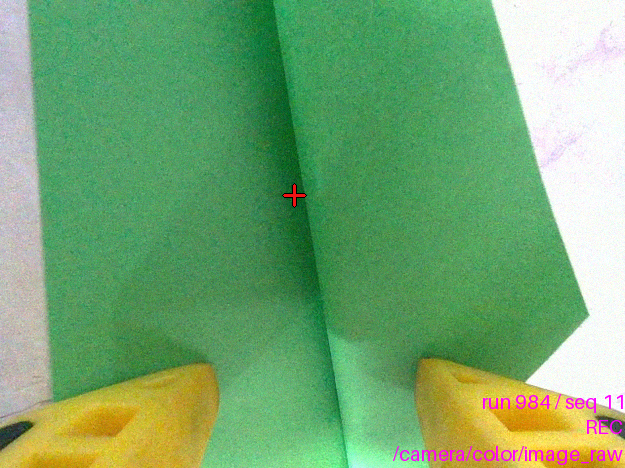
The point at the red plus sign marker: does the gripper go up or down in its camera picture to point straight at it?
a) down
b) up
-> b
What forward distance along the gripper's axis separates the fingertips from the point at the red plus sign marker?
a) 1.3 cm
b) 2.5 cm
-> a
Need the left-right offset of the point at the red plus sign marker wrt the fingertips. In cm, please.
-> Left 0.4 cm
